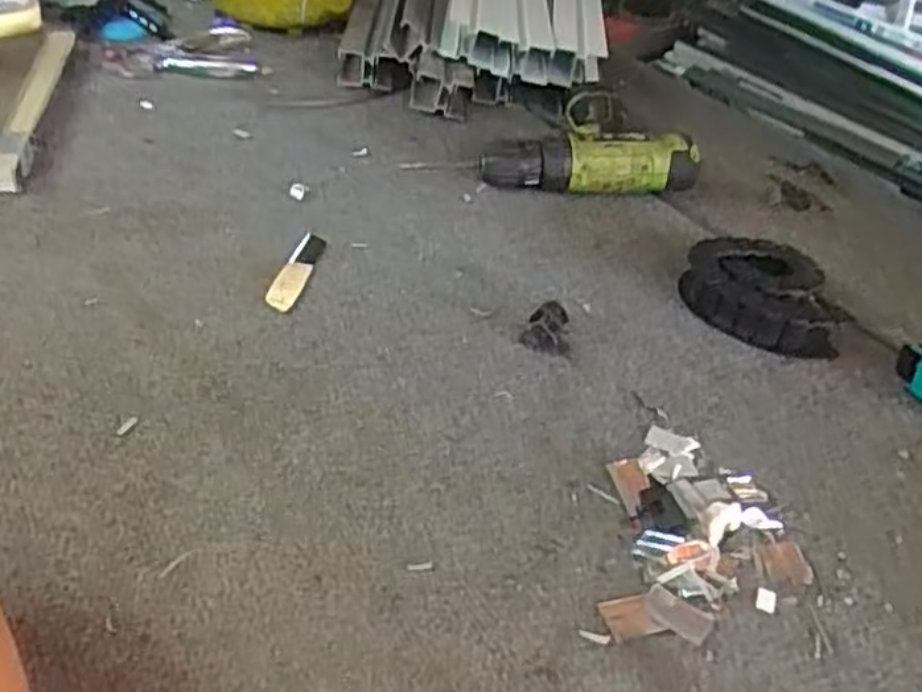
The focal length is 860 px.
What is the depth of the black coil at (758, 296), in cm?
60.1
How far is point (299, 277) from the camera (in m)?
0.59
